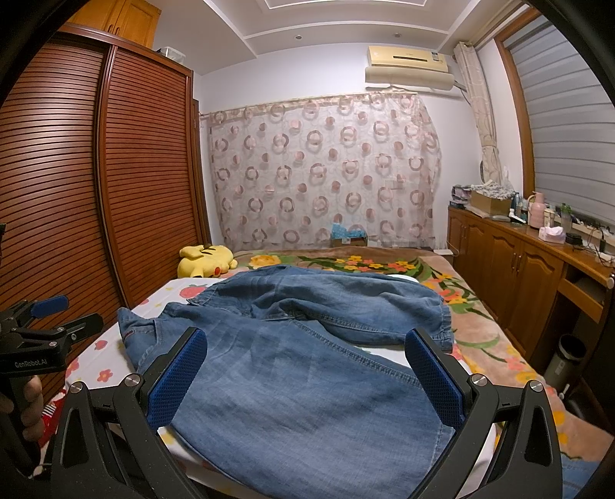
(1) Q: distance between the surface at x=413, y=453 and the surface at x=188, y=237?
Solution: About 1.40 m.
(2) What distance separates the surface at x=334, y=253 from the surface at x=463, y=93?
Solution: About 1.99 m.
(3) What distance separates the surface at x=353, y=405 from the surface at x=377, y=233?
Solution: About 1.93 m.
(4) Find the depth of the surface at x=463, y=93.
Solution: About 1.44 m.
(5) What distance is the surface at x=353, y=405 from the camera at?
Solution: About 0.23 m.
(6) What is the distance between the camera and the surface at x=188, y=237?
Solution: About 1.27 m.
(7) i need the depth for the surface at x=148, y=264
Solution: About 0.96 m.
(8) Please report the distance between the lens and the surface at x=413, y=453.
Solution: About 0.16 m.
